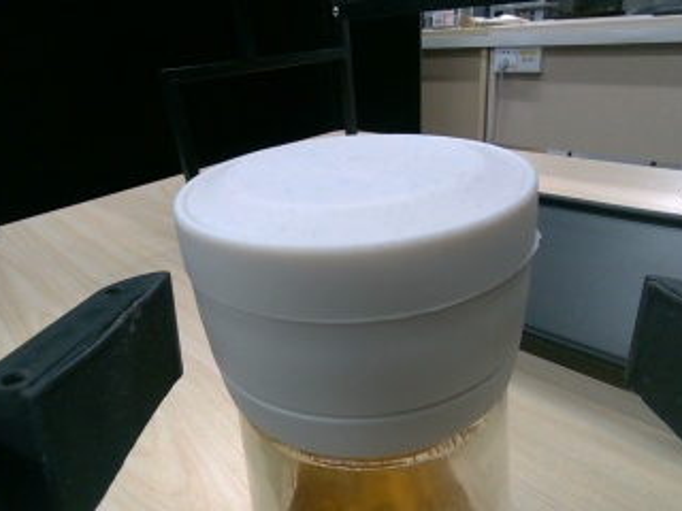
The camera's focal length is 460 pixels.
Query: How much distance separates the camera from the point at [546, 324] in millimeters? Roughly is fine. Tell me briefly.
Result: The depth of the point at [546, 324] is 262 millimetres.
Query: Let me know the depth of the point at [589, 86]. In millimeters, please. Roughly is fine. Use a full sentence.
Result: As far as I can tell, the point at [589, 86] is 1516 millimetres from the camera.
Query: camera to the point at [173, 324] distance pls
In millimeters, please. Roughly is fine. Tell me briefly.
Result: The point at [173, 324] sits 91 millimetres from the camera.
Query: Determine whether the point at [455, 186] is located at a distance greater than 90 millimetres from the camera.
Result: no
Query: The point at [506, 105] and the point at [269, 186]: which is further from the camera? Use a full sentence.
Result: Out of the point at [506, 105] and the point at [269, 186], the one further from the camera is the point at [506, 105].
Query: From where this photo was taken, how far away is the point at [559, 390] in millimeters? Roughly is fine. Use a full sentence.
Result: The estimated depth of the point at [559, 390] from the camera is 229 millimetres.
